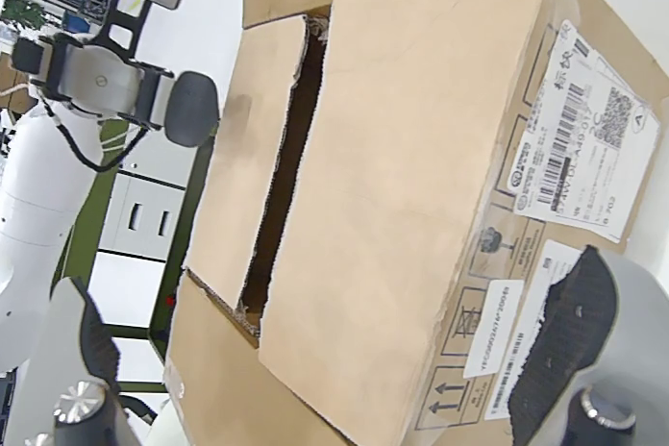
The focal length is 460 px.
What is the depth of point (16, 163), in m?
0.459
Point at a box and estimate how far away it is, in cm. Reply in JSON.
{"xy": [443, 113], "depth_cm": 20.6}
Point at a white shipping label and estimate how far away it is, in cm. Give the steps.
Location: (588, 142)
Edges: (560, 223), (613, 70)
Apparent size = √((613 - 560)² + (223 - 70)²) = 162 px
True size ≈ 7.8 cm
Depth = focal length · true size / apparent size = 460 · 7.8 / 162 = 22.1 cm
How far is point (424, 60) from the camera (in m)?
0.217
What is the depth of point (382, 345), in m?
0.217
